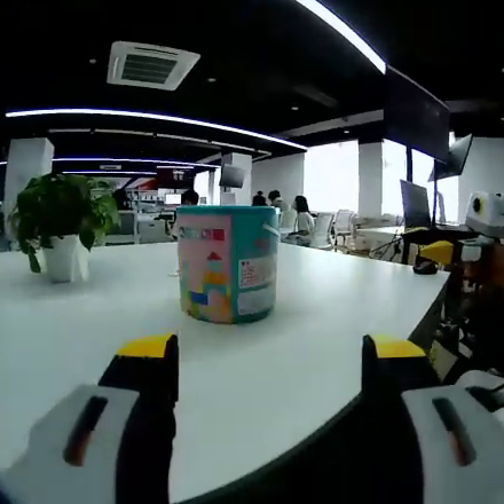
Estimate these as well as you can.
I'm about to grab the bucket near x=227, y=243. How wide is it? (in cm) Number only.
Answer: 17.0
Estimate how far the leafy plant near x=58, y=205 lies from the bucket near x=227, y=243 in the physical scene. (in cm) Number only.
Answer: 43.4
